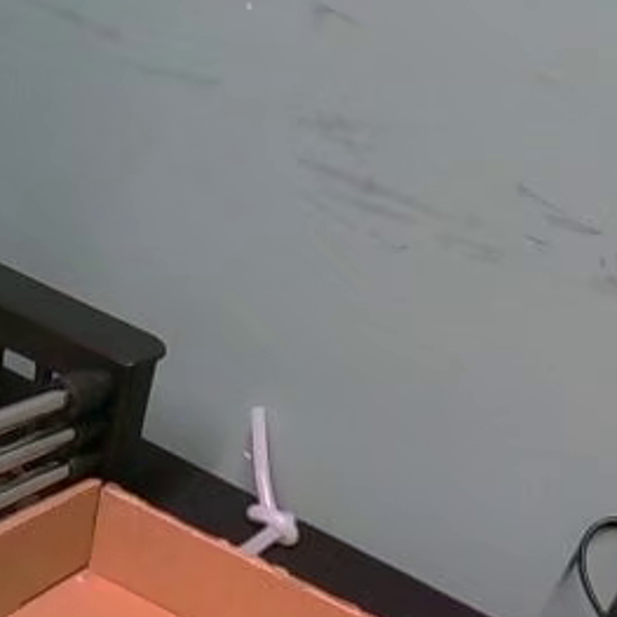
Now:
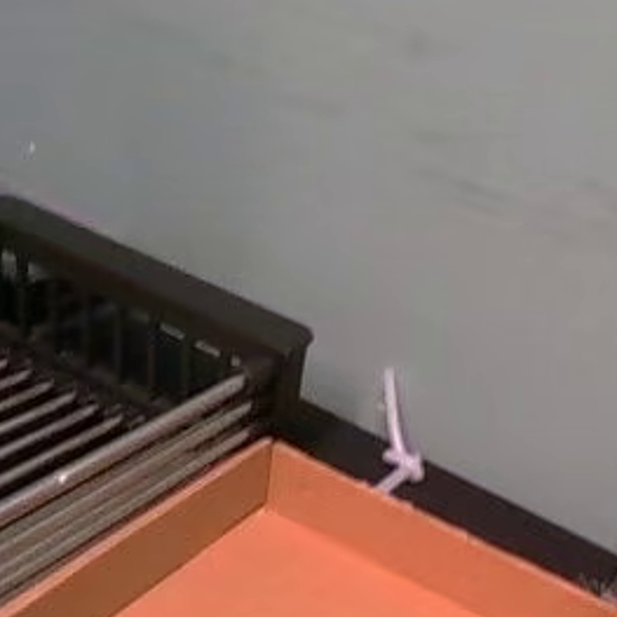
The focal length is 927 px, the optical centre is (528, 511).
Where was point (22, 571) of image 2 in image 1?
out of view
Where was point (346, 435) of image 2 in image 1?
[200, 485]
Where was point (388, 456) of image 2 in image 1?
[254, 513]
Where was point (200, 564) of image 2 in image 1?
out of view
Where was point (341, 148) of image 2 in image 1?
[213, 135]
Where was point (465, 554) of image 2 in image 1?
out of view
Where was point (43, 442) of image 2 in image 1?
out of view
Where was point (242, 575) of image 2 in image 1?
out of view
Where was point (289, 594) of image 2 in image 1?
out of view
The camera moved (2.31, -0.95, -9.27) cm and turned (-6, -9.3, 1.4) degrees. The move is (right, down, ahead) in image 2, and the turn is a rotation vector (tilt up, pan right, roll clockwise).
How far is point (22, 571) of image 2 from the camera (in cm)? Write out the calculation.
Same point in image 1: out of view, so can't triangulate
Depth ~ 33.7 cm
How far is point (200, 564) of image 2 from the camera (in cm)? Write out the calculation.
Same point in image 1: out of view, so can't triangulate
Depth ~ 43.4 cm
